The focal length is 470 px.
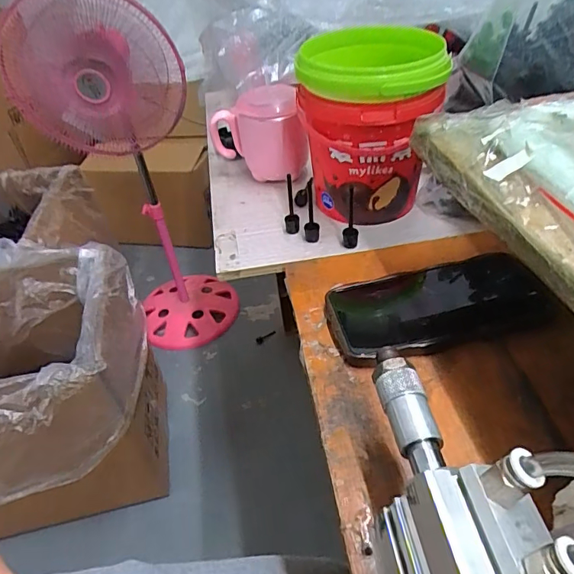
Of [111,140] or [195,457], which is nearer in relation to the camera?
[111,140]

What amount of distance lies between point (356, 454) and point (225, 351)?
1054mm

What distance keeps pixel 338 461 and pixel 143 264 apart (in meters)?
1.407

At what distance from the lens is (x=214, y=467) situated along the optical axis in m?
1.114

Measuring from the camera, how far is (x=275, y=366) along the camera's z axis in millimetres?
1264

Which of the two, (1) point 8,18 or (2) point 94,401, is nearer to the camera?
(2) point 94,401

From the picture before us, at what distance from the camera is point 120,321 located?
0.832 metres

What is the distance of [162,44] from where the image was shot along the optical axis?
2.975 feet

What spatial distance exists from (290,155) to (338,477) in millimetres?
363

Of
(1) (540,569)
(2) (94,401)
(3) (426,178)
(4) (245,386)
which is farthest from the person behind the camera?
(4) (245,386)

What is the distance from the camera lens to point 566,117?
0.288 m

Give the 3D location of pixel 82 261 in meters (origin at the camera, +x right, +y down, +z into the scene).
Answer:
(-0.392, -0.049, 0.903)

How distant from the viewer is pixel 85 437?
73.2 cm

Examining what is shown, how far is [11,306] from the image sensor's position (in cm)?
90.2

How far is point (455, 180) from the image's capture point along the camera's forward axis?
0.964 ft

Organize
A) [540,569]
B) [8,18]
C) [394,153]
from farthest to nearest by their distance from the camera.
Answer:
[8,18], [394,153], [540,569]

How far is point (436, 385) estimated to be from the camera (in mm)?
328

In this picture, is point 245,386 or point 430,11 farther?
point 245,386

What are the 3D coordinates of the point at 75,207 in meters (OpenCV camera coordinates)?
(-0.530, -0.200, 1.181)

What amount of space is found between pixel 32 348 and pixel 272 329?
24.01 inches

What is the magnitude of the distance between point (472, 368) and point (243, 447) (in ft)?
2.945

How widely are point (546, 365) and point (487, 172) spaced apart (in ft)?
0.480

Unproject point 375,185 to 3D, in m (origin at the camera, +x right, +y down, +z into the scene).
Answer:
(0.084, -0.096, 0.445)
